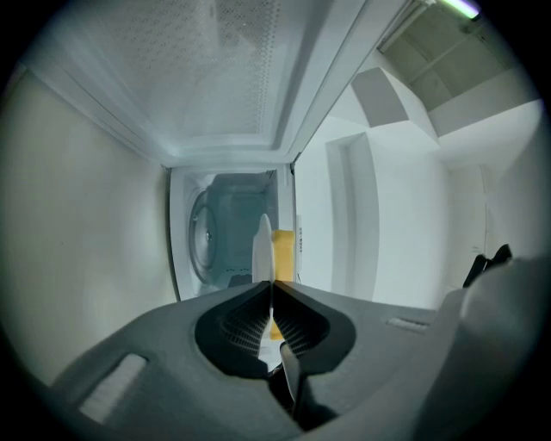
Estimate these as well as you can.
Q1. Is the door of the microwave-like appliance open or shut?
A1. The door is open.

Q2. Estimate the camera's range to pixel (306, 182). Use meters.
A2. 0.618 meters.

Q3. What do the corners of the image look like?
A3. Dark, from the round fisheye view

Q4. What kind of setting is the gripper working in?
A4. Indoors, at a microwave-like appliance

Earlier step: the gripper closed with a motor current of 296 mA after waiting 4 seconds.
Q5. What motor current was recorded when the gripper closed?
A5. 296 mA

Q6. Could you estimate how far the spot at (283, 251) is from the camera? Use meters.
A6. 0.120 meters.

